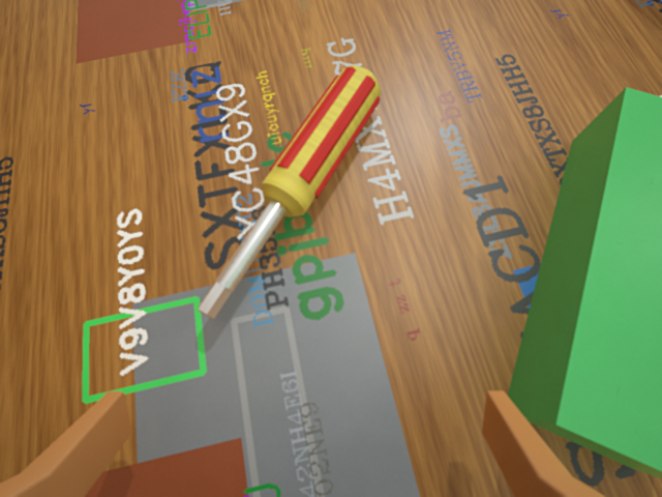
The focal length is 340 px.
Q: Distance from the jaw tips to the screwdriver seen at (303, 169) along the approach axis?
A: Close to 1.7 inches.
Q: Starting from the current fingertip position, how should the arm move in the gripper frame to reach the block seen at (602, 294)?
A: 3.0 inches to the right, 1.2 inches up and 0.4 inches forward, relative to the hand.
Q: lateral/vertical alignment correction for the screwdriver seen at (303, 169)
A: Shift it 0.1 inches to the left and 2.3 inches up.
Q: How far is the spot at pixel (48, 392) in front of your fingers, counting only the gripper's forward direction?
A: 0.7 inches from the fingertips.
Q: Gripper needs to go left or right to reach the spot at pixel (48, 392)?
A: Left, no doubt.
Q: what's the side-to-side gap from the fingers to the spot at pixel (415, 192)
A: Roughly 1.5 inches to the right.
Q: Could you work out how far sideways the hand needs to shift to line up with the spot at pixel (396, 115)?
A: 1.3 inches to the right, more or less.
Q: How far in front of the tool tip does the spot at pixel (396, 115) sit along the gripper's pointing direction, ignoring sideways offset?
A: 3.0 inches along the approach axis.
